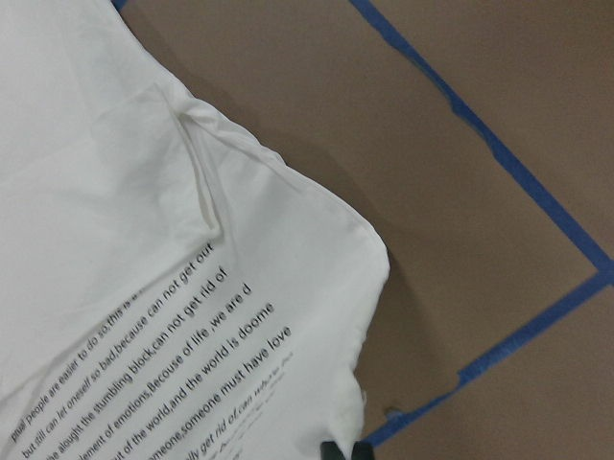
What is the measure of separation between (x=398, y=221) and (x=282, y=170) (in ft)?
0.30

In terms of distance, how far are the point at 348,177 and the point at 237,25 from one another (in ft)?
0.48

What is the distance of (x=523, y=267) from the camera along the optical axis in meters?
0.29

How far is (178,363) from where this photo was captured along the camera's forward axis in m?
0.32

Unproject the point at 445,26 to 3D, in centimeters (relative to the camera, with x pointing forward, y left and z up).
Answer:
(29.5, -9.1, 13.5)

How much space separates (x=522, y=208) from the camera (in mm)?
289

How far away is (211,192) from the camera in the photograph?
12.85 inches

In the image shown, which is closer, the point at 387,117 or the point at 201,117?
the point at 387,117

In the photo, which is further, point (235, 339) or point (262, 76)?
point (262, 76)

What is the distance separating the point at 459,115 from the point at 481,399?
0.19 meters

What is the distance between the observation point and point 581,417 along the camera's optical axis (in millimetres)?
288

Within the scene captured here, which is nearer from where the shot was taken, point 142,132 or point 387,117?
point 387,117

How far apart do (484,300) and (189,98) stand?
258mm

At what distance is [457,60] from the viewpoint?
0.29 meters

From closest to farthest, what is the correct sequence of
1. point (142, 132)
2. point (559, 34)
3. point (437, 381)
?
point (559, 34)
point (437, 381)
point (142, 132)

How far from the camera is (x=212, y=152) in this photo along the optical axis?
33.3cm

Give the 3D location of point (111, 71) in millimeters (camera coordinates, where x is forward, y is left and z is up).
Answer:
(350, 155, 124)

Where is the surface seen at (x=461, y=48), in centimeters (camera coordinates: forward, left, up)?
(29.3, -10.2, 11.9)

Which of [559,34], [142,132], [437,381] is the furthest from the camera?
[142,132]

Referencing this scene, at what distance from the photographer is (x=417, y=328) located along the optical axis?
1.030 ft

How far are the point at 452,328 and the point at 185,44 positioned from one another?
0.29m

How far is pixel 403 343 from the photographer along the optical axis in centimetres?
31.8
